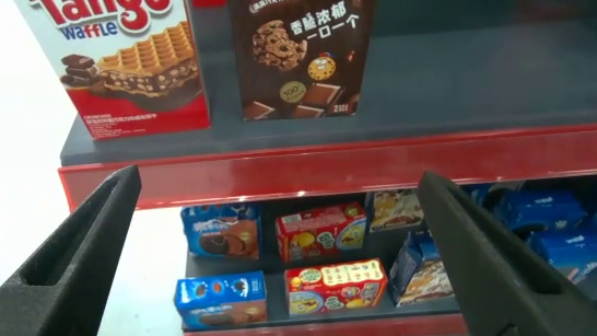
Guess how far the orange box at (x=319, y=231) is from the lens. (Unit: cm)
I'd estimate 62 centimeters.
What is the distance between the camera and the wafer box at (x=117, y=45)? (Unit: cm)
Estimated at 22 centimeters.
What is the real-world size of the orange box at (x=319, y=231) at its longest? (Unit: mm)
I make the orange box at (x=319, y=231) about 152 millimeters.
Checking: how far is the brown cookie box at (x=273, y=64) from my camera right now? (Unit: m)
Close to 0.24 meters.
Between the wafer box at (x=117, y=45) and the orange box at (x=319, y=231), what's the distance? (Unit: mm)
They're about 471 millimeters apart.
